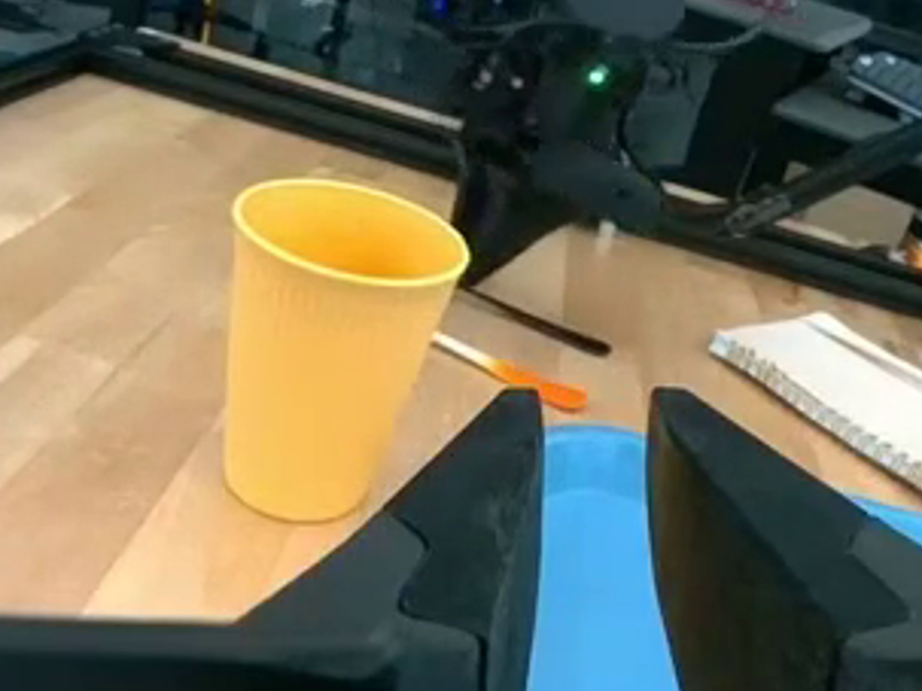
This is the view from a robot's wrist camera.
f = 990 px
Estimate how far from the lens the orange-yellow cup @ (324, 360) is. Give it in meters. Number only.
0.338
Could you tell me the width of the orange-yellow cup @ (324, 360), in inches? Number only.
2.7
